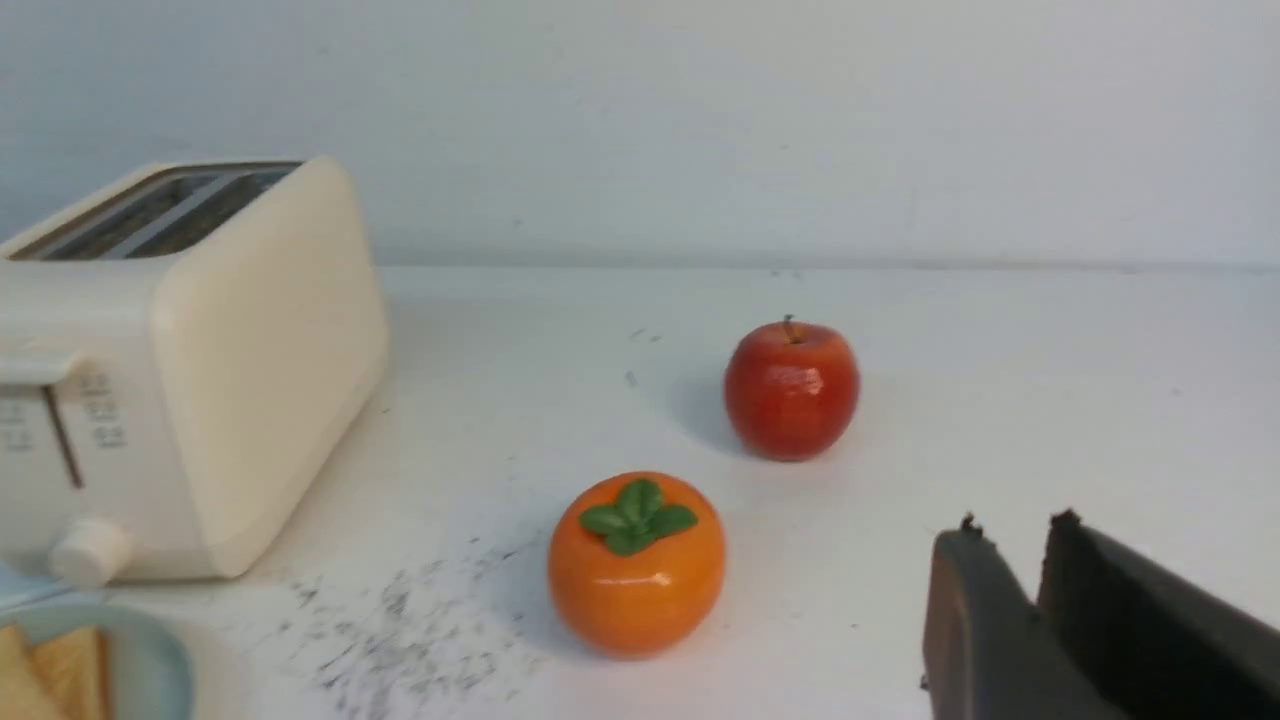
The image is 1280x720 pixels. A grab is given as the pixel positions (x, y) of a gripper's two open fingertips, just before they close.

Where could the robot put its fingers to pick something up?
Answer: [[712, 388], [870, 390]]

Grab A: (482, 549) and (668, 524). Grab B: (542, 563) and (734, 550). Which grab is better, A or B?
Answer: B

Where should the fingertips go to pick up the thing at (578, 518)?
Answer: [[539, 581], [734, 560]]

